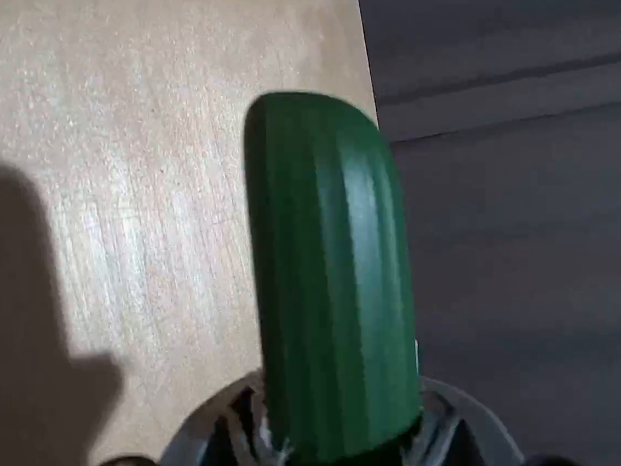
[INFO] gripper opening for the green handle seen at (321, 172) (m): 0.028
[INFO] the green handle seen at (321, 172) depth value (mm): 90
